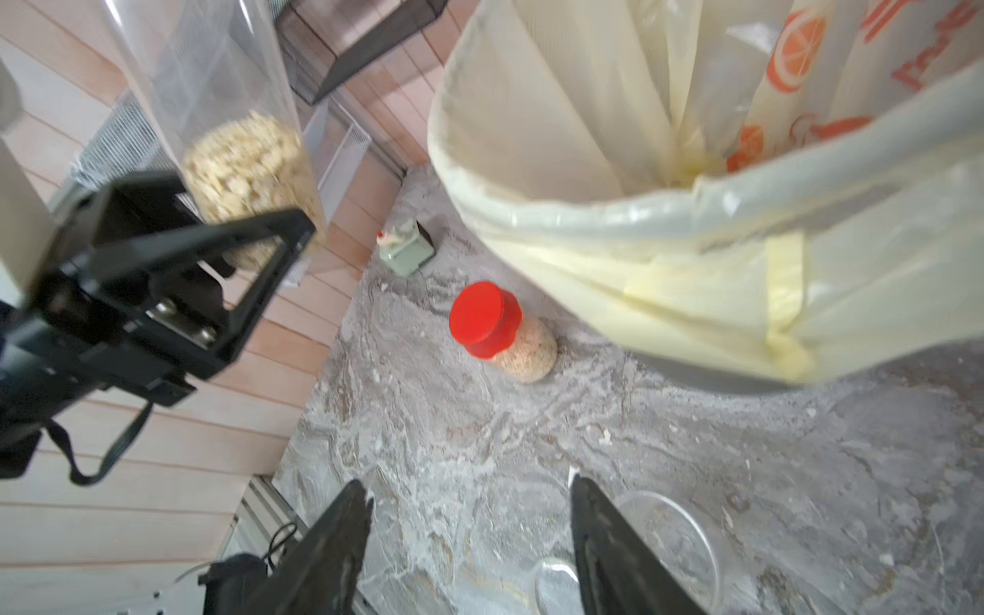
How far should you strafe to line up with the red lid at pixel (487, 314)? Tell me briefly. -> 1.1cm to the right or so.
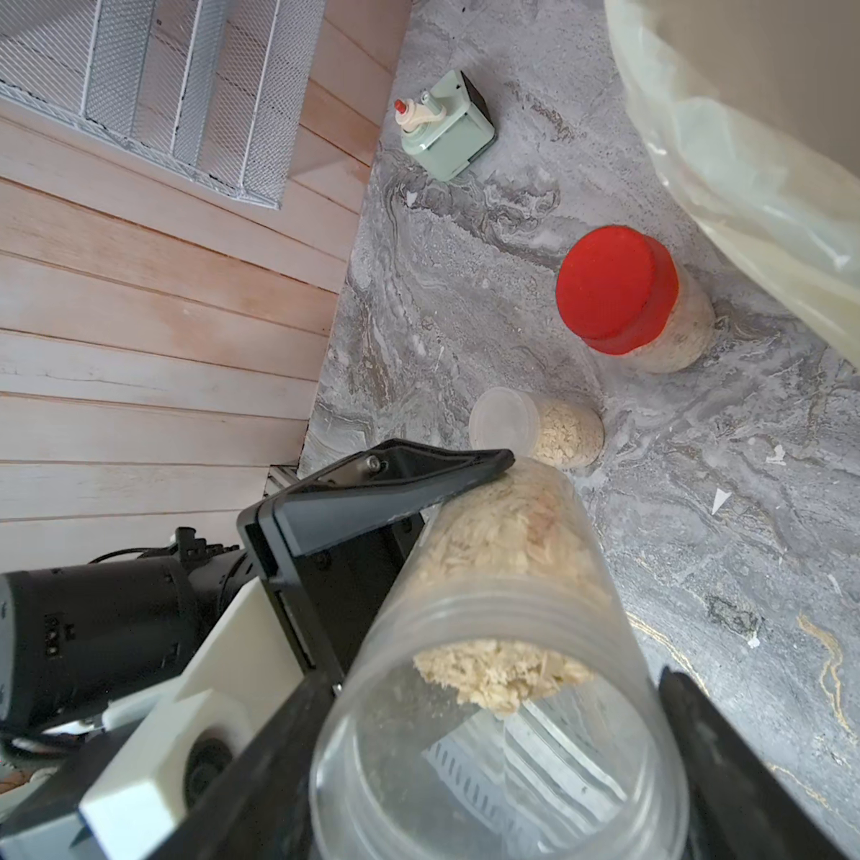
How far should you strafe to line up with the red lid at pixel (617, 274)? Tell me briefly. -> 6.6cm to the right or so.
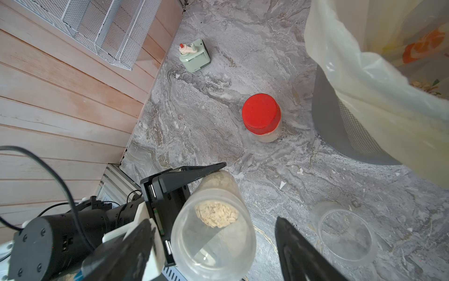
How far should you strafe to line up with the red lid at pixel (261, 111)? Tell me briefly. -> 8.0cm to the right or so.
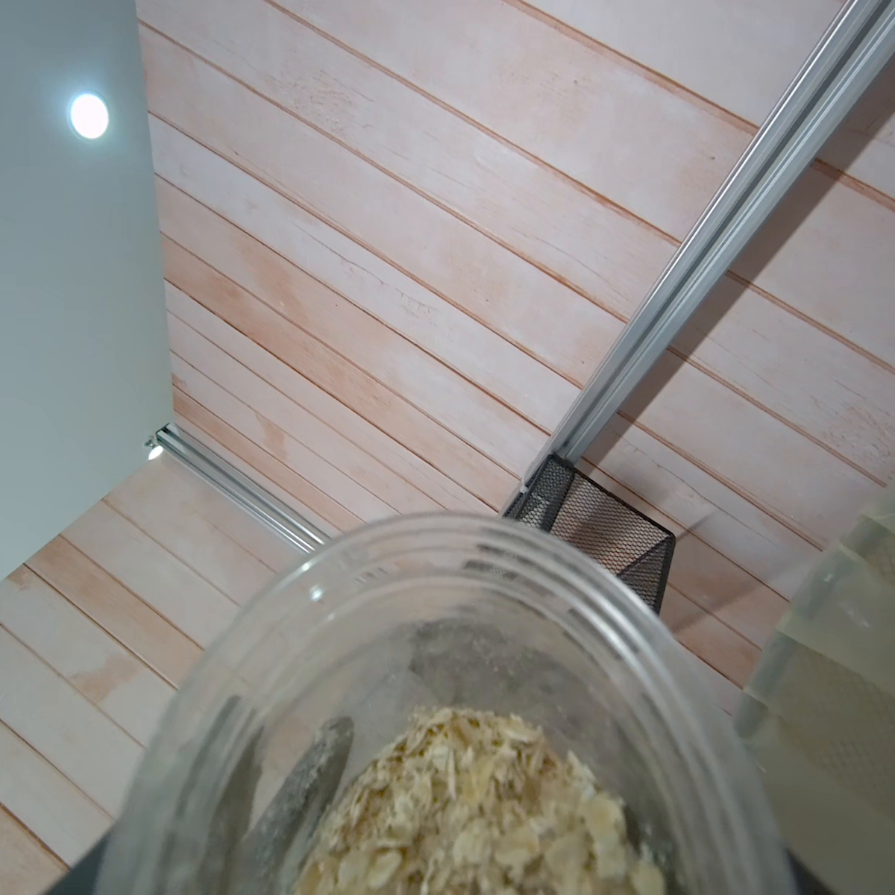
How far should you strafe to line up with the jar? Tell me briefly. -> 4.1cm to the left or so.
